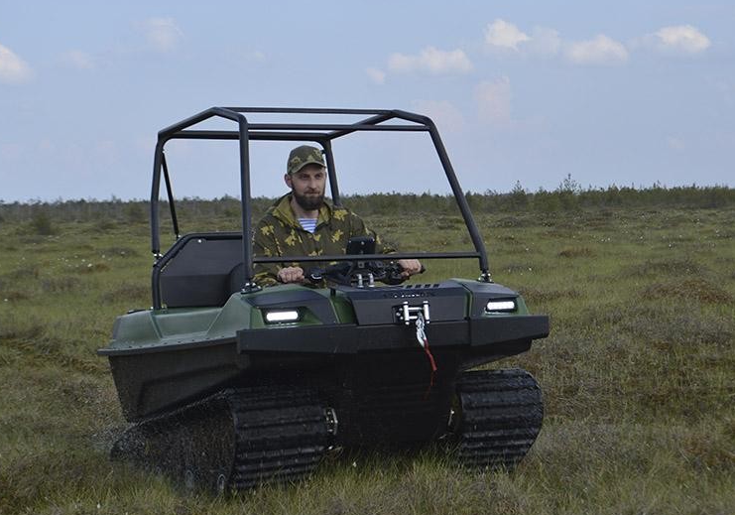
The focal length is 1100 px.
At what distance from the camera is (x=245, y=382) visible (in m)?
5.32

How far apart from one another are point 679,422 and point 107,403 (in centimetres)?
418

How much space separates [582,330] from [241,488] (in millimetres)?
5481

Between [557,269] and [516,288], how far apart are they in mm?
2821

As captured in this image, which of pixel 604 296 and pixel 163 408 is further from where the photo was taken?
pixel 604 296

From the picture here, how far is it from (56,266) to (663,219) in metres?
15.7

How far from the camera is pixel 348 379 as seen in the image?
5.18 metres

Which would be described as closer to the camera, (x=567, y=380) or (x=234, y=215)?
(x=567, y=380)

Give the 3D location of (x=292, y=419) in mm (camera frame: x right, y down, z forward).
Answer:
(-349, 749, 5096)

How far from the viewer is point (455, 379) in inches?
219

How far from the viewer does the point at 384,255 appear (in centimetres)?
537

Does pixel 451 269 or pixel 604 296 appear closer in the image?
pixel 604 296

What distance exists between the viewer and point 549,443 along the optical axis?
6.19m

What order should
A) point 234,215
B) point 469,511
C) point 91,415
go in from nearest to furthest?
1. point 469,511
2. point 91,415
3. point 234,215

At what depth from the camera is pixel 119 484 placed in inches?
225

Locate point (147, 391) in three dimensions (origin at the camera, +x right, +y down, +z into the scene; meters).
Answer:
(-1.26, 0.76, 6.27)

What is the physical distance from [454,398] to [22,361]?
600 centimetres

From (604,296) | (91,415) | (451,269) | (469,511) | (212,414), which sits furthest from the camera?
(451,269)

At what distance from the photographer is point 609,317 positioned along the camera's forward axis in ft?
34.3

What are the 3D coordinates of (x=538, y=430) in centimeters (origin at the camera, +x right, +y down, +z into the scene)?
(87, 88, 562)

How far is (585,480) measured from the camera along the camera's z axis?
209 inches

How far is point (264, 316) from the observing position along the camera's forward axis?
4871 mm

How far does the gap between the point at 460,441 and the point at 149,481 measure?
65.3 inches
